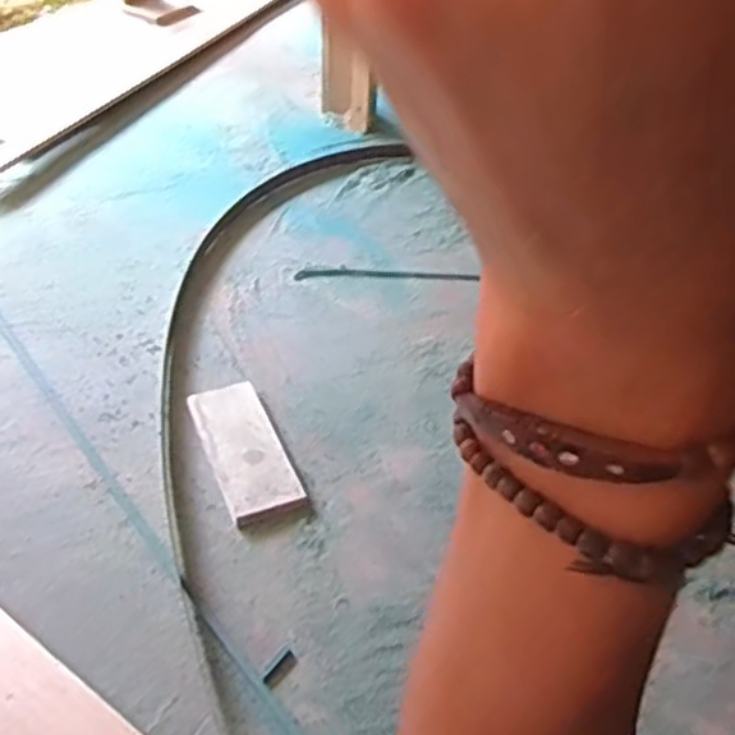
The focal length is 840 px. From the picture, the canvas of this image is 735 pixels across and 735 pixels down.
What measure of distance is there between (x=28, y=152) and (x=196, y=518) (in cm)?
96.0

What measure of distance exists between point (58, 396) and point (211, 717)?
0.487 metres

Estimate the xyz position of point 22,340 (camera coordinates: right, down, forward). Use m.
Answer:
(-0.473, -0.038, 1.173)

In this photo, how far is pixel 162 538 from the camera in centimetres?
92.9

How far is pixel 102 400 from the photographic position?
108.8cm

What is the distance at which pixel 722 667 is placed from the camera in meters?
0.836

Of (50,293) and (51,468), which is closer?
(51,468)

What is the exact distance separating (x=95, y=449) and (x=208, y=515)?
0.179 meters

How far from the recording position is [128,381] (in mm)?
1112

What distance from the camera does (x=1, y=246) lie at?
1361 mm

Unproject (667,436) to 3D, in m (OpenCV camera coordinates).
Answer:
(0.049, 0.011, 0.137)

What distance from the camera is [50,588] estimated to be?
86.3 centimetres

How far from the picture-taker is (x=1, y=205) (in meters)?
1.457

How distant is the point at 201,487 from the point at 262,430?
10.5 cm

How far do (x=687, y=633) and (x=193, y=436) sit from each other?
0.592 m

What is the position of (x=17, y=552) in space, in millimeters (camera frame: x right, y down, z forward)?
(-362, 190, 903)

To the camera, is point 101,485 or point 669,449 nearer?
point 669,449

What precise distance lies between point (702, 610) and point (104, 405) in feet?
2.410

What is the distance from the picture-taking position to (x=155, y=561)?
0.905 m

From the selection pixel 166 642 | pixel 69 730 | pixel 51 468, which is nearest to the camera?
pixel 69 730

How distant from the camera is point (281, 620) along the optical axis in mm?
864

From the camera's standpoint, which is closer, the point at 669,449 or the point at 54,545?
the point at 669,449

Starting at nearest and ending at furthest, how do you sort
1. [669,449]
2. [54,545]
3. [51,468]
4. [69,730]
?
[669,449]
[69,730]
[54,545]
[51,468]
